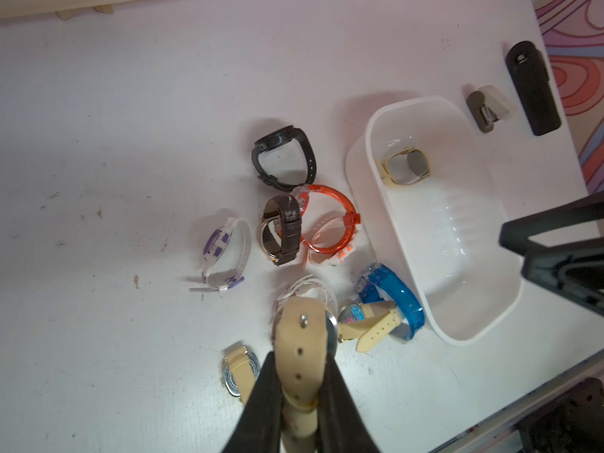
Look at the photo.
**The white storage box @ (359,188) further away than the gold-cased watch @ (406,166)? Answer yes or no.**
no

**What distance is there between the white storage box @ (359,188) and the gold-cased watch @ (406,166)? Roughly is fine. Spell it out.**
ten centimetres

**For the spot at pixel (4,188) and the beige watch @ (300,325), whose distance to the camera is larger?**
the spot at pixel (4,188)

**please estimate depth for the spot at pixel (275,428)
Roughly is fine. Spell it out.**
six centimetres

**When you look at this picture and think about how far things are from the camera, which would you say is nearer, the spot at pixel (586,98) or the spot at pixel (318,393)?**
the spot at pixel (318,393)

**Can you estimate how far the beige watch @ (300,325) is from the spot at pixel (586,98)? Roughly is fine. Spell it out.**
eighty centimetres

**Quick one: the spot at pixel (164,279) nearer the lens than the spot at pixel (427,101)? Answer yes or no.**
yes

**Estimate, in the real 3D scene, the distance from the spot at pixel (359,64) to the spot at pixel (164,279). Roughly is fine. Spell it out.**
thirty-five centimetres

